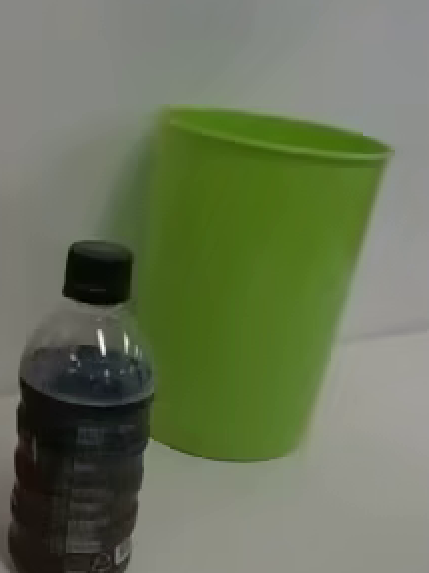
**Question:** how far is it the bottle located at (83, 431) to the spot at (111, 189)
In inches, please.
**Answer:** Approximately 10.9 inches

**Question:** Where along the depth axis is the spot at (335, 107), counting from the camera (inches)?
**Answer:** Approximately 27.6 inches

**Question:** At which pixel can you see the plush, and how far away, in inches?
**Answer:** No plush in this image

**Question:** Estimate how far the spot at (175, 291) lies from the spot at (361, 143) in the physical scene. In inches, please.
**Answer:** Approximately 6.9 inches

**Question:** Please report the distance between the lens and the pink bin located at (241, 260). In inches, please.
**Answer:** No pink bin visible

